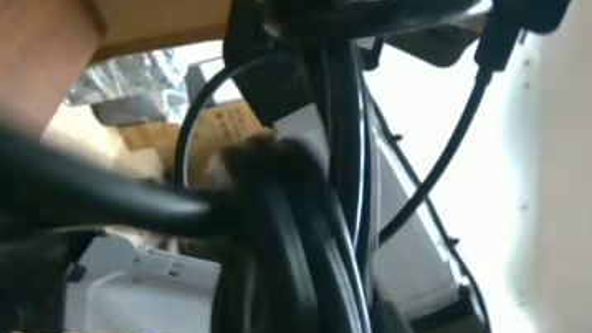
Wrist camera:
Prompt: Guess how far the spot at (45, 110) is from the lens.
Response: Roughly 27.4 inches.

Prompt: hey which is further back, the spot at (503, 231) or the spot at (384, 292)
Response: The spot at (503, 231), I'd say.

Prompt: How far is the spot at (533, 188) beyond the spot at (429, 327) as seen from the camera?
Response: 112.3 inches, approximately.

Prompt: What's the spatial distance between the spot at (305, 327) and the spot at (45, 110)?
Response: Looks like 27.5 inches.

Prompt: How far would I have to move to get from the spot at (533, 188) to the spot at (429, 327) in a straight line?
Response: About 124.8 inches apart.

